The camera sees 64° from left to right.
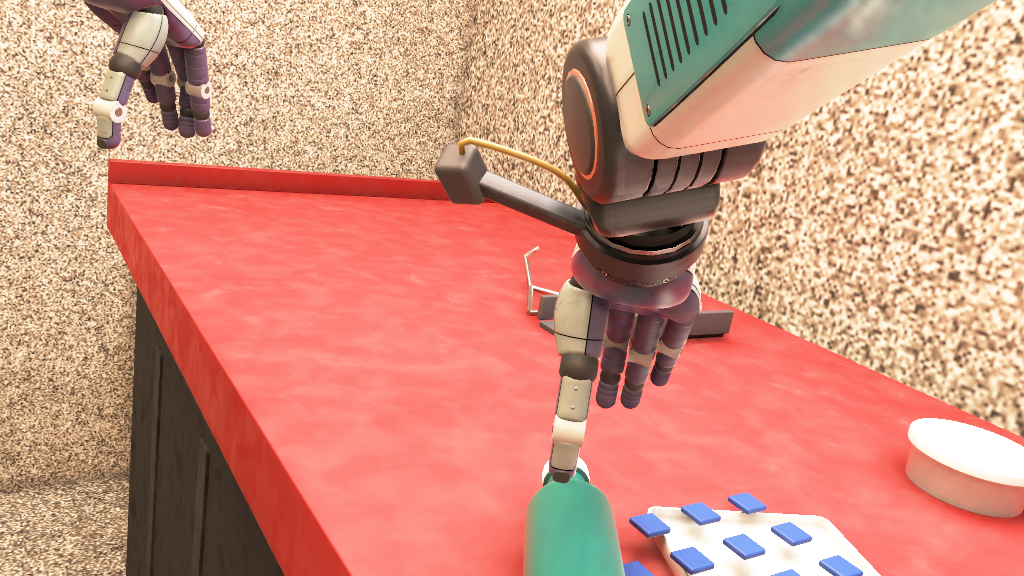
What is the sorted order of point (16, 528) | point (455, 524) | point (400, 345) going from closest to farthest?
1. point (455, 524)
2. point (400, 345)
3. point (16, 528)

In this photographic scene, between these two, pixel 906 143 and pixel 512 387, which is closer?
pixel 512 387

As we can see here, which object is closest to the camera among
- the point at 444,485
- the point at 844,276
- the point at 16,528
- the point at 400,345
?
the point at 444,485

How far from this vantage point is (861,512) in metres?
0.69

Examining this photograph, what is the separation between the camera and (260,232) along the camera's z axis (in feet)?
4.13

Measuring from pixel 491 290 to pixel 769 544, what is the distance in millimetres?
615

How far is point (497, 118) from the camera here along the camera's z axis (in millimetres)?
2107

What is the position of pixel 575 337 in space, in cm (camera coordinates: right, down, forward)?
(3.4, 2.7, 44.5)

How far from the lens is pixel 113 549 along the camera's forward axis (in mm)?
1821

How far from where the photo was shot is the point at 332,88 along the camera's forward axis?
206.8 centimetres

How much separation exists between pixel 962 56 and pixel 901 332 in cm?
38.8

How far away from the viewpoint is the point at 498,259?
133.7 centimetres

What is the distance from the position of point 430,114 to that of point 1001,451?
1.73m

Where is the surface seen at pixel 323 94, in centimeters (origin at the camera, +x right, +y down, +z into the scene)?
(-47.2, -48.4, 206.0)

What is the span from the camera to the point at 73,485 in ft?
6.65

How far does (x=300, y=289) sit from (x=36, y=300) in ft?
3.85

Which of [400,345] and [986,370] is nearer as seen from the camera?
[400,345]

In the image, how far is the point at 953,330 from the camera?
3.698ft

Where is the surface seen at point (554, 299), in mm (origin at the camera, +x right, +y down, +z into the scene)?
(53, 14, 1034)

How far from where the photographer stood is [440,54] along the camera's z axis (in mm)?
2190

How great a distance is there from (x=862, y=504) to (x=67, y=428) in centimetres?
188.7

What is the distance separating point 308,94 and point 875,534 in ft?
5.68

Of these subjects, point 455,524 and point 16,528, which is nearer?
point 455,524
